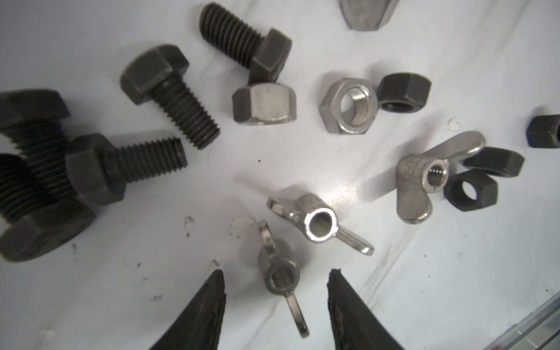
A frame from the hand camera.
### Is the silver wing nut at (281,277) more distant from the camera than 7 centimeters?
yep

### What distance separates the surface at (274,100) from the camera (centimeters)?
7.1

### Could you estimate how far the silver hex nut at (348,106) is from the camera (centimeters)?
10.3

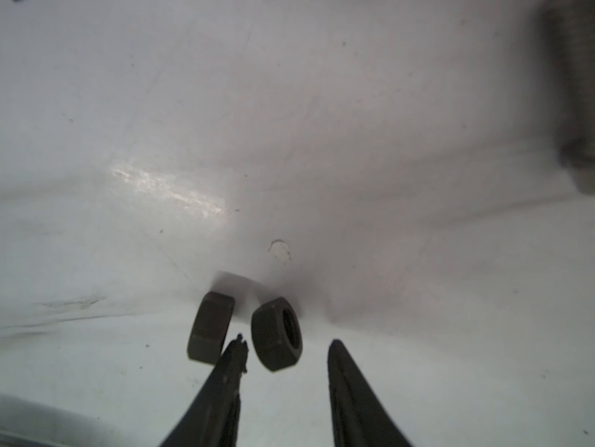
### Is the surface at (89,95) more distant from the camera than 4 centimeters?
yep

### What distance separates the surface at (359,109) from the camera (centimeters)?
7.3

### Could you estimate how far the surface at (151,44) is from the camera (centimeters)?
6.4

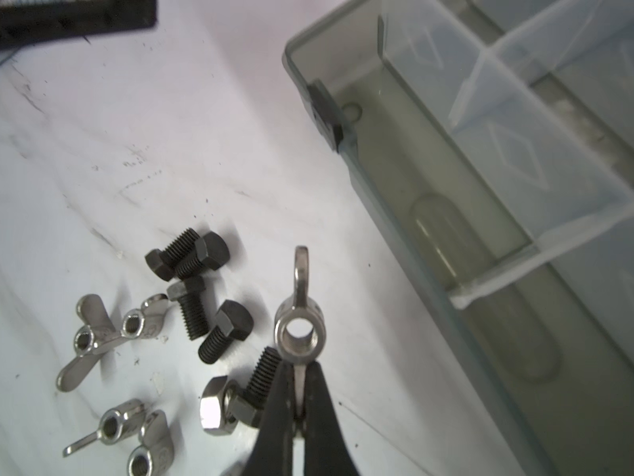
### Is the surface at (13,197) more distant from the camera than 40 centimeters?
nope

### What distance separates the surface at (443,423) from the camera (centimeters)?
13.9

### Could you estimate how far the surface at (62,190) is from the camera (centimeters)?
22.5

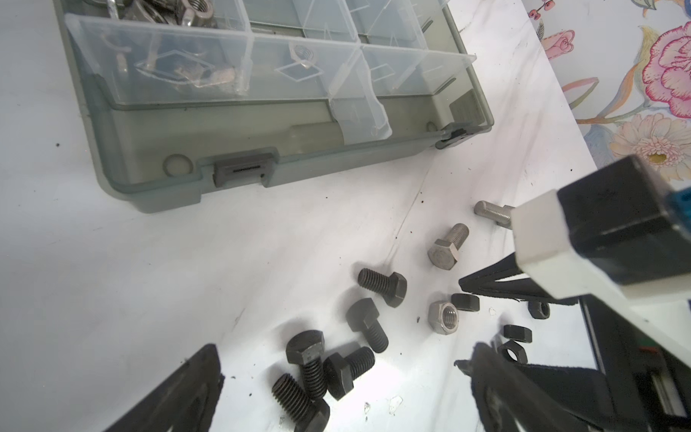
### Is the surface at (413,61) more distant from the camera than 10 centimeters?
yep

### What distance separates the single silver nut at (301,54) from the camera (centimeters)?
16.0

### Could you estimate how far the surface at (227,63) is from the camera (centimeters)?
14.6

